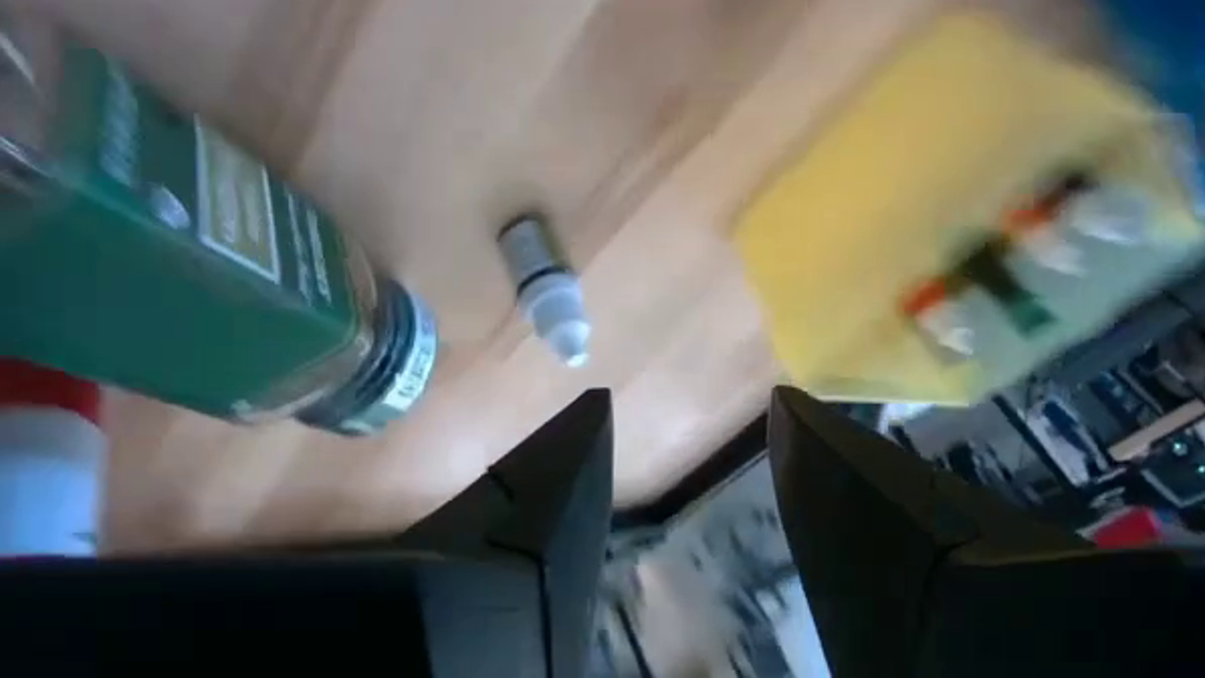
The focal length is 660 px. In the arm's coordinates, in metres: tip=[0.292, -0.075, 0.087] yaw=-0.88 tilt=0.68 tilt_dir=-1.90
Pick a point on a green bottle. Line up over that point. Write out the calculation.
Green bottle: pixel (190, 287)
Spot straight below the gripper: (521, 84)
Gap right in the picture: about -0.078 m
Gap up in the picture: about 0.003 m
Picture right, in the arm's axes = (cos(yaw), sin(yaw)) = (cos(-0.88), sin(-0.88)) = (0.637, -0.771)
Picture up, in the arm's axes = (-sin(yaw), cos(yaw)) = (0.771, 0.637)
Move = gap right * picture right + gap up * picture up = -0.078 * (0.637, -0.771) + 0.003 * (0.771, 0.637) = (-0.047, 0.062) m
Goal = tip + move = (0.292, -0.075) + (-0.047, 0.062) = (0.245, -0.013) m
Length of the move = sqrt((-0.047)^2 + 0.062^2) = 0.078 m
Lined up before moving (within 0.02 m)? 0.078 >= 0.02, so no
